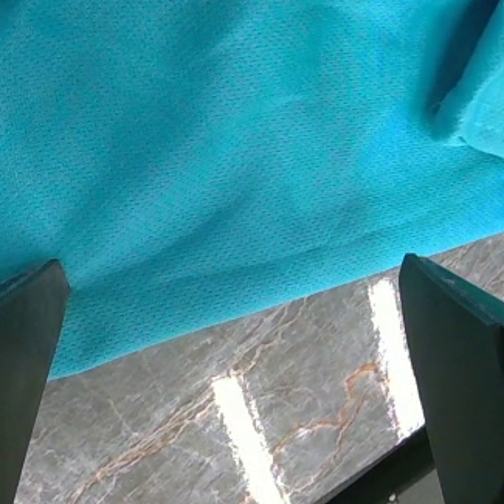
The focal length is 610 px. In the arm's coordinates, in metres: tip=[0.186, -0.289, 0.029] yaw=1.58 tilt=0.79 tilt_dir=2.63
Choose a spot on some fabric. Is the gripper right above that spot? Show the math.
Fabric: at (157, 58)
Where the gripper would land: (199, 257)
Gap right in the picture ≈ -0.012 m
Gap up in the picture ≈ 0.052 m
Picture right, in the arm's axes = (cos(yaw), sin(yaw)) = (cos(1.58), sin(1.58)) = (-0.009, 1.000)
Picture up, in the arm's axes = (-sin(yaw), cos(yaw)) = (-1.000, -0.009)
Move = gap right × picture right + gap up × picture up = -0.012 × (-0.009, 1.000) + 0.052 × (-1.000, -0.009) = (-0.052, -0.012) m
Target = tip + move = (0.186, -0.289) + (-0.052, -0.012) = (0.134, -0.301) m
Distance to move = √((-0.052)² + (-0.012)²) = 0.053 m
Lined up (within 0.02 m)? 0.053 ≥ 0.02, so no
